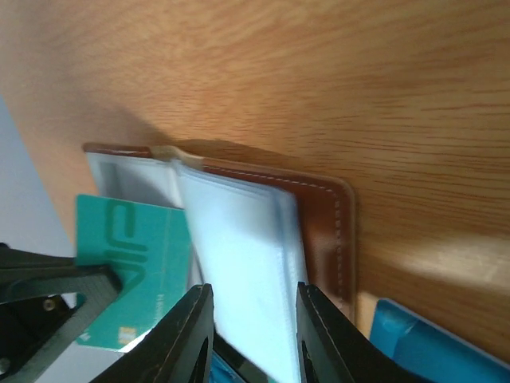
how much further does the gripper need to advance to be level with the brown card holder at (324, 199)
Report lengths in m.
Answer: About 0.007 meters, forward only.
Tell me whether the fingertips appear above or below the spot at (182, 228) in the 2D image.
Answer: In the 2D image, the fingertips are below the spot at (182, 228).
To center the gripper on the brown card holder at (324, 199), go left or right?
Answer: My answer: right.
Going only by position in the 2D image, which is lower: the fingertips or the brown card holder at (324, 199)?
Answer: The fingertips are lower in the 2D image.
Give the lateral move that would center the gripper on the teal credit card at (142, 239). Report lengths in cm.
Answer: My estimate is 5.2 centimeters to the left.
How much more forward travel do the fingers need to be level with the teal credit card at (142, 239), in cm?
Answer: That'd be 4.8 centimeters.
